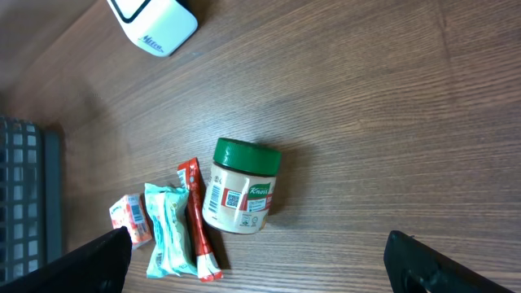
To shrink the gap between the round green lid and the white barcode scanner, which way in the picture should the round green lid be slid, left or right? Left.
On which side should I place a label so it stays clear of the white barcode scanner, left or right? Right.
